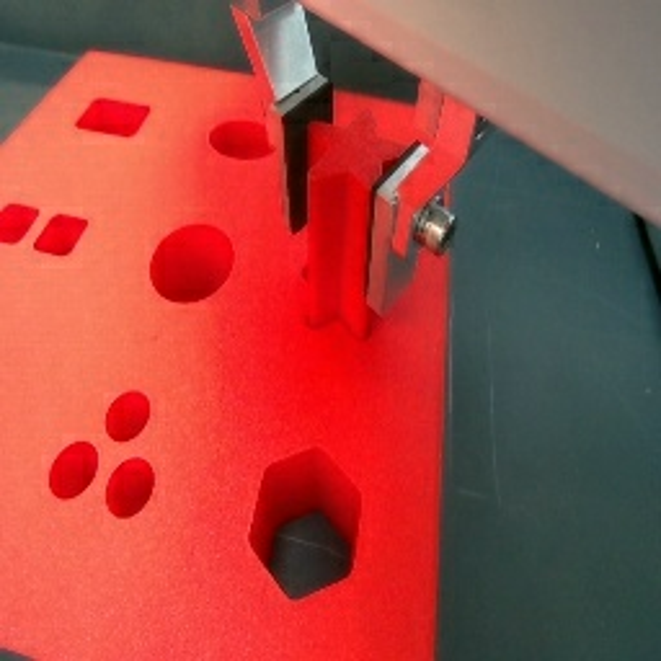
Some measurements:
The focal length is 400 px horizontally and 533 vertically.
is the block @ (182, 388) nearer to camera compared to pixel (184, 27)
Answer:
yes
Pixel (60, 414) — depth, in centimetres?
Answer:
14.0 cm
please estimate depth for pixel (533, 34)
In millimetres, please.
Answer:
63 mm
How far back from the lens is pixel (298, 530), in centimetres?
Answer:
17.5 cm
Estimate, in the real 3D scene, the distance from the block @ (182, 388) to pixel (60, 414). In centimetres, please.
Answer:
4.2 cm
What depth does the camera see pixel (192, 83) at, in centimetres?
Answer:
23.9 cm
